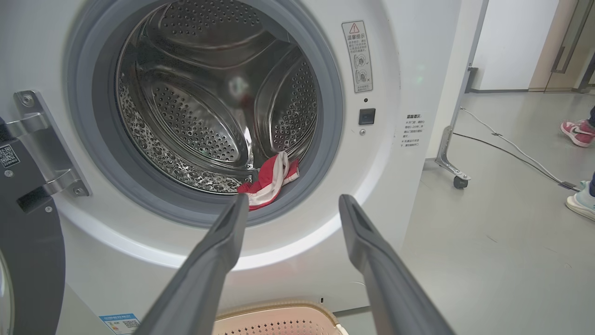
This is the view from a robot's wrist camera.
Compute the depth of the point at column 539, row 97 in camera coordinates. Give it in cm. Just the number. 235.3
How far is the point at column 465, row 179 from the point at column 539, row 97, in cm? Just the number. 260.1
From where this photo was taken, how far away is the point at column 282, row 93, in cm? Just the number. 59.2
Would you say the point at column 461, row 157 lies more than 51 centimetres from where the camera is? Yep.
